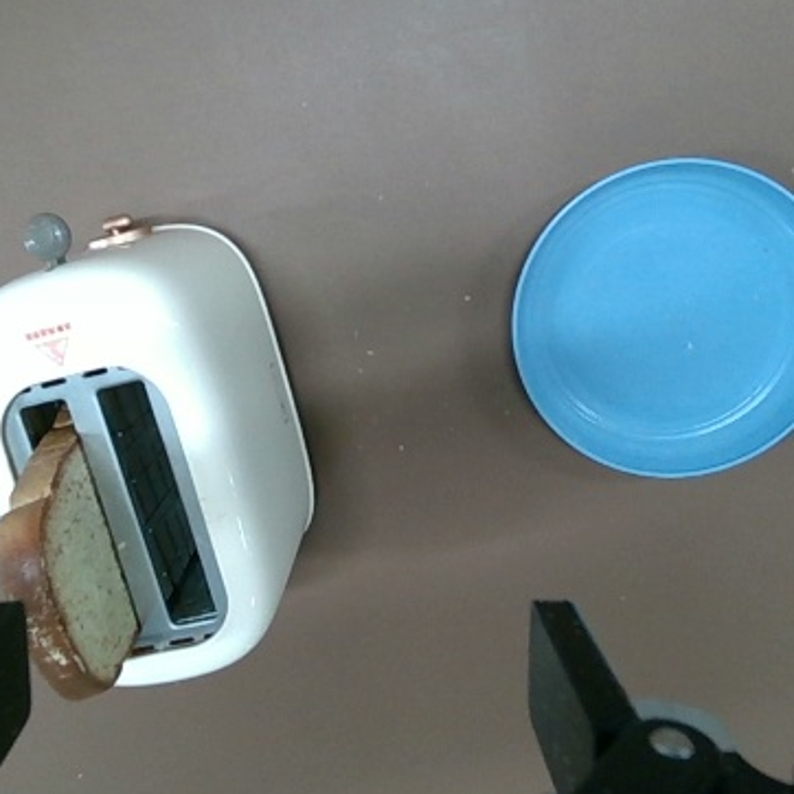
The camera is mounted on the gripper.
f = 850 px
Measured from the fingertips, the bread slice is 237 millimeters away.
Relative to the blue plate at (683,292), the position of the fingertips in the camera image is lower.
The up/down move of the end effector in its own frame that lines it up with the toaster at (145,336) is 22 millimeters up.
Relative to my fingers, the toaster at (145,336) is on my left.
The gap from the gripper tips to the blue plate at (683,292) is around 436 millimeters.
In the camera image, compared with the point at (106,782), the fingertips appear higher.
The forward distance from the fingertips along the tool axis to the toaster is 244 millimeters.
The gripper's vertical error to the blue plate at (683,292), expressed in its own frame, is 33 millimeters up.
